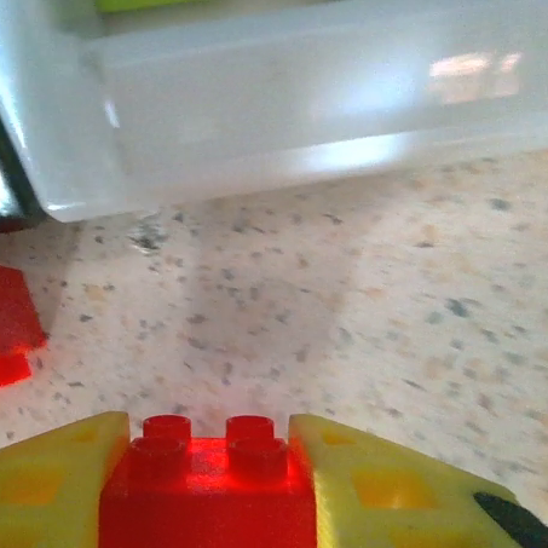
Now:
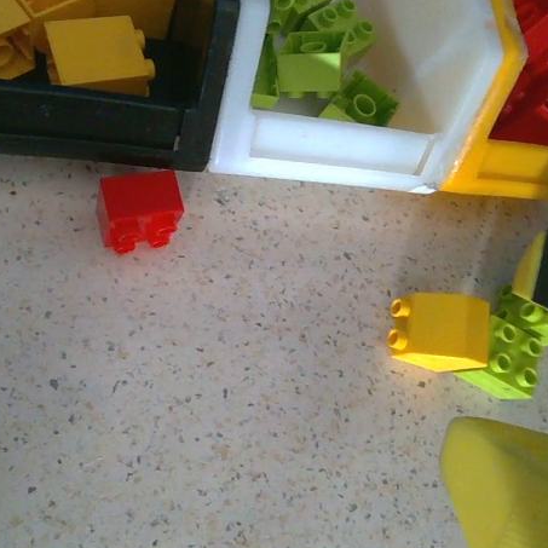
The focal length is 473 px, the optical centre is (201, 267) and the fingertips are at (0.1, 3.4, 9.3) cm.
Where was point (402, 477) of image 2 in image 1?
out of view
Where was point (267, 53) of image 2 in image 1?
out of view
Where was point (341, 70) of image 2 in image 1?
out of view
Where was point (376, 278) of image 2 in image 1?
[538, 349]
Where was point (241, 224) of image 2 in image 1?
[198, 285]
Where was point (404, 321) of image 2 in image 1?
out of view
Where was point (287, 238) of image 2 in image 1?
[307, 297]
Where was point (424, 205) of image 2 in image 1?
out of view
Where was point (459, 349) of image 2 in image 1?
out of view
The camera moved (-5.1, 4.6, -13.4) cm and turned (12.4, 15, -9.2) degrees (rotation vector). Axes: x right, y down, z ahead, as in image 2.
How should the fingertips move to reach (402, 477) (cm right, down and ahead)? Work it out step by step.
In image 1: out of view, so can't triangulate
Depth by eye ≈ 21.9 cm
Right of the camera = (x − centre x) × depth ÷ focal length = (402 − 201) × 21.9 ÷ 473 = 9.3 cm
Down from the camera = (y − centre y) × depth ÷ focal length = (477 − 267) × 21.9 ÷ 473 = 9.7 cm
From the fingertips = (right, down, depth) − fingertips = (9.3, 9.7, 21.9) − (0.1, 3.4, 9.3) = (9.2, 6.3, 12.6) cm
If I closed now, would that point be between the fingertips? no
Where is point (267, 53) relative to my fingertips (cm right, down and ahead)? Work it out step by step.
In image 1: out of view, so can't triangulate
Depth by eye ≈ 25.0 cm
Right of the camera = (x − centre x) × depth ÷ focal length = (267 − 201) × 25.0 ÷ 473 = 3.5 cm
Down from the camera = (y − centre y) × depth ÷ focal length = (53 − 267) × 25.0 ÷ 473 = -11.3 cm
From the fingertips = (right, down, depth) − fingertips = (3.5, -11.3, 25.0) − (0.1, 3.4, 9.3) = (3.4, -14.7, 15.7) cm
If I closed now, would that point be between the fingertips? no
